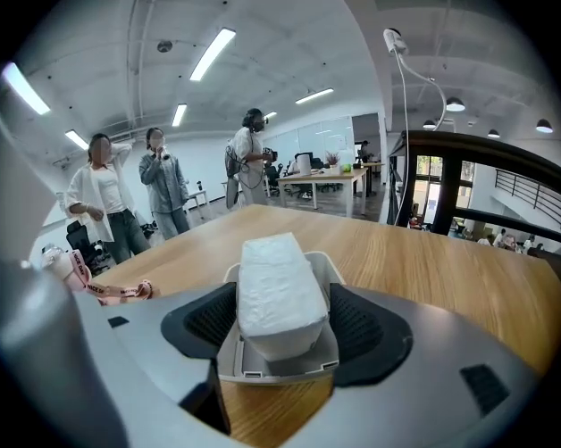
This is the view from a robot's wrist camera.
<question>Which is the closer of the two, point (197, 263) or the tissue pack seen at (278, 286)?</question>
<answer>tissue pack seen at (278, 286)</answer>
<question>Please give distance of point (334, 208) from the tissue pack seen at (278, 286). Measure in feet.</question>
<answer>8.9</answer>
<question>If you measured straight from point (340, 208) to point (256, 312) with a ruler, what would you get in feet?</question>
<answer>9.0</answer>
<question>What's the depth of point (288, 106) in this frame in feet?</question>
<answer>13.8</answer>
<question>which one closer to camera, point (334, 208) or point (302, 189)?</question>
<answer>point (334, 208)</answer>
<question>point (340, 208) vs point (256, 312), which is further away</question>
<answer>point (340, 208)</answer>
<question>How far is point (211, 182) from where the picture was taken in feet?</question>
<answer>16.2</answer>
<question>Point (197, 263) to point (211, 182), how far in feet?</question>
<answer>18.4</answer>
